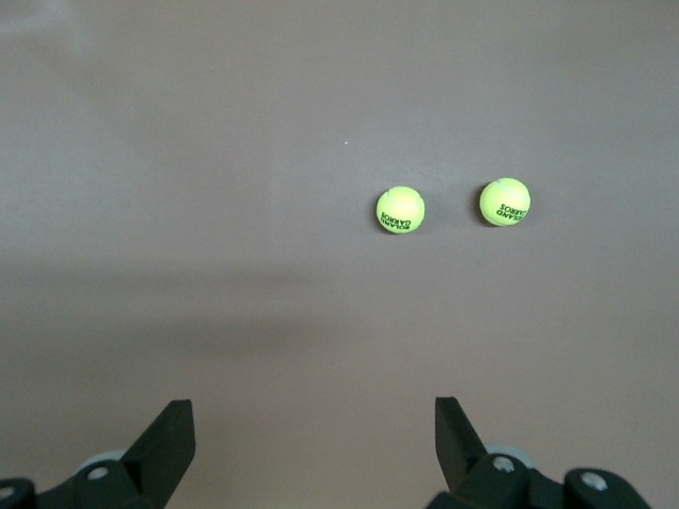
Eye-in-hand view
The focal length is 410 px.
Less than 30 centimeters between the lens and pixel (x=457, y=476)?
yep

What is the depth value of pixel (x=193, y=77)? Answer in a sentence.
In camera coordinates, pixel (x=193, y=77) has a depth of 60.2 centimeters.

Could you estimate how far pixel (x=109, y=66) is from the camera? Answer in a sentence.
The distance from the camera to pixel (x=109, y=66) is 59.8 centimeters.

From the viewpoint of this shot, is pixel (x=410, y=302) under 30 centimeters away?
nope

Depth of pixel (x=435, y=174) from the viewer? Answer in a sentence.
In camera coordinates, pixel (x=435, y=174) has a depth of 62.2 centimeters.

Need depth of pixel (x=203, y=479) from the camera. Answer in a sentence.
Pixel (x=203, y=479) has a depth from the camera of 65.0 centimeters.

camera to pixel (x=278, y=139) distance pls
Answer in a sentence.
The range from the camera to pixel (x=278, y=139) is 61.2 centimeters.

